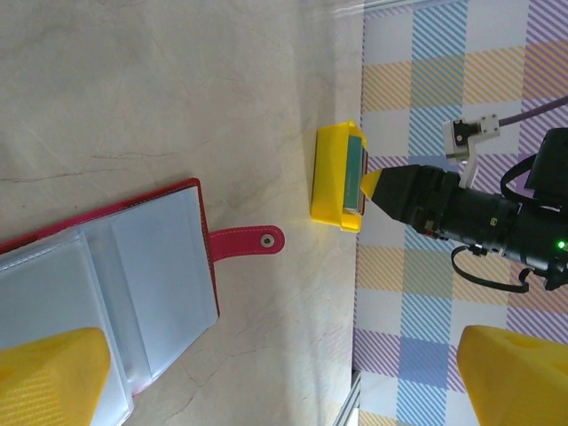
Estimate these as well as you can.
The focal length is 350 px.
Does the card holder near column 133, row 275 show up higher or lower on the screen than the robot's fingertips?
higher

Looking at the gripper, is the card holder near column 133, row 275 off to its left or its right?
left

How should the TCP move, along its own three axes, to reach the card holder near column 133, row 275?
left 2.9 inches; down 1.2 inches; forward 2.9 inches

